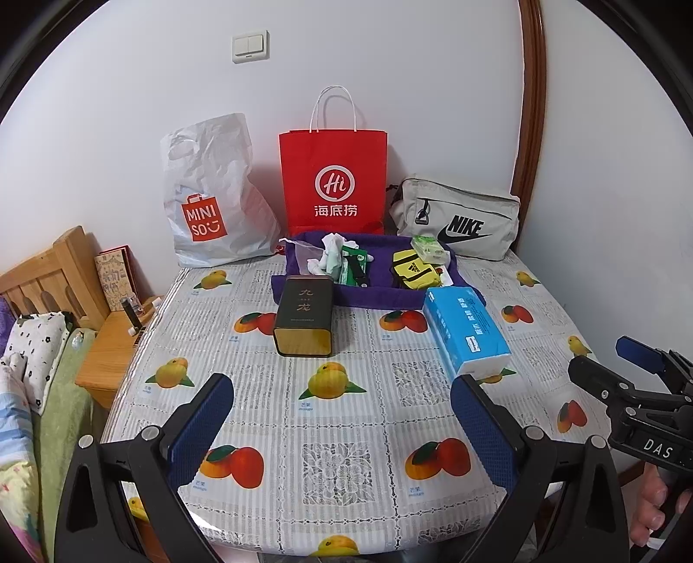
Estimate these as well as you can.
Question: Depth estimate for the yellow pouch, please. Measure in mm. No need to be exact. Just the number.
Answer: 491

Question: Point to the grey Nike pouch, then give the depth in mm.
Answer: x=459, y=217, 567 mm

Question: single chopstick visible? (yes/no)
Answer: no

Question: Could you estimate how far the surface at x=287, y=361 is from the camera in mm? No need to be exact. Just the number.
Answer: 378

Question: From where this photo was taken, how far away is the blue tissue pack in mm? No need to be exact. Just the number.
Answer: 344

